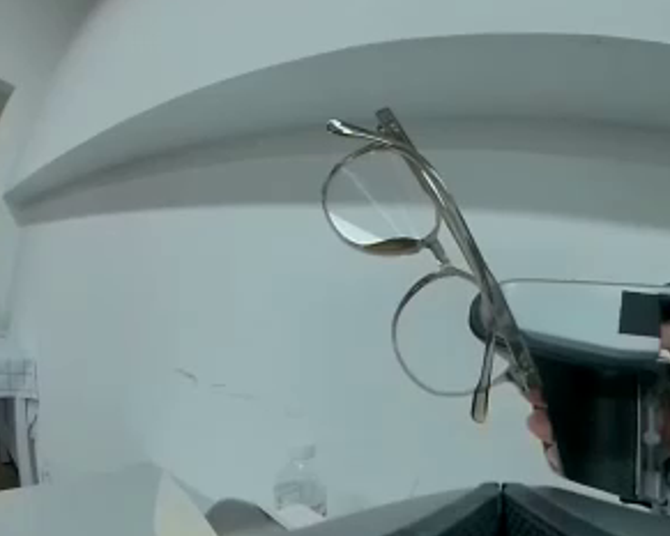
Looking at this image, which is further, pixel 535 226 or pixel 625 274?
pixel 535 226

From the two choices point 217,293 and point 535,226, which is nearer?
point 535,226

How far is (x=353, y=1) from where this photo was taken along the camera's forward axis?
0.45m

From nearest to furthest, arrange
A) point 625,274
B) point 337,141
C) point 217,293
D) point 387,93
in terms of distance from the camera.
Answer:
point 625,274
point 387,93
point 337,141
point 217,293

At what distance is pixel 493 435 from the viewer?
0.38 m

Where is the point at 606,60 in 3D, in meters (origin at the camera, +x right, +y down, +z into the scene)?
(0.262, -0.241, 0.270)

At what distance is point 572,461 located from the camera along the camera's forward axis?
0.12 meters

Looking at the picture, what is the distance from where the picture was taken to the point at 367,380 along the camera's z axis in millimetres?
508

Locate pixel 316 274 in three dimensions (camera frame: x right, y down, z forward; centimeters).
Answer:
(-3.0, 1.1, 59.5)

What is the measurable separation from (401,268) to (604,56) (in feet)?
1.23

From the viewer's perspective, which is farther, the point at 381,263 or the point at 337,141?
the point at 337,141

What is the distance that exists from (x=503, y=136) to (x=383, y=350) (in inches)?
13.93

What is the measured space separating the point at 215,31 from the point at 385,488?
2.745ft

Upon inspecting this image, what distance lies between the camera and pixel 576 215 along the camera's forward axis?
1.180ft

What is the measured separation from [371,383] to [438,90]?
16.81 inches

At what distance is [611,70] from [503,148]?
0.18 m

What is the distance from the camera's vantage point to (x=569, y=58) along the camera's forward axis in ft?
0.97

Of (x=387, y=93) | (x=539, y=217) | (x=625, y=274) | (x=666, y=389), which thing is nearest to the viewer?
(x=666, y=389)

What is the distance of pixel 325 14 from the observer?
47.2cm

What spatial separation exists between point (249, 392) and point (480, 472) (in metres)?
0.43

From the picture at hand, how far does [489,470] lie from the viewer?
0.37 meters

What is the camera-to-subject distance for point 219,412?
702 mm

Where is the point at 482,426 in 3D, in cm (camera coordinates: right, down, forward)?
(17.6, 20.7, 39.1)
